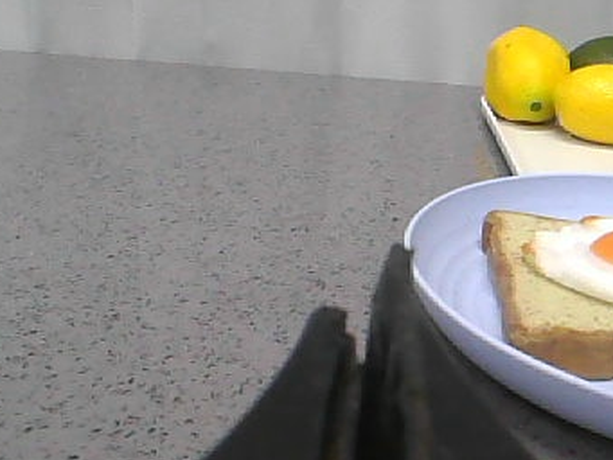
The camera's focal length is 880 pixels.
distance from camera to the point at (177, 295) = 14.8 in
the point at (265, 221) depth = 18.0 in
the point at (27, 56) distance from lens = 31.3 in
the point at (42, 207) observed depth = 18.2 in
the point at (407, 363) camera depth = 4.0 in
